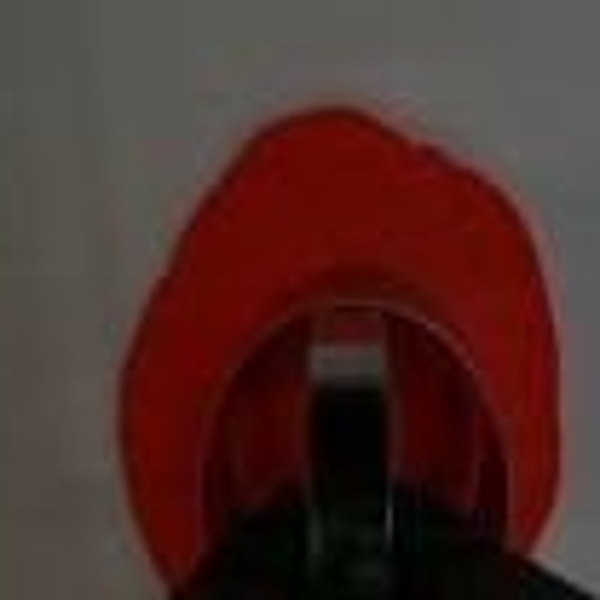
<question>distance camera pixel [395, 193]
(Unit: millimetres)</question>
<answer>200 millimetres from the camera.</answer>
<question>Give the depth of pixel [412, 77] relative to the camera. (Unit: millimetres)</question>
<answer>About 197 millimetres from the camera.</answer>
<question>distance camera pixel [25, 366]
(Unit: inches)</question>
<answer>8.0 inches.</answer>
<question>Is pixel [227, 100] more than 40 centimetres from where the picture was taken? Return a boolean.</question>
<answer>False</answer>
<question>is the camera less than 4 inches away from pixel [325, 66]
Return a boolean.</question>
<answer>False</answer>
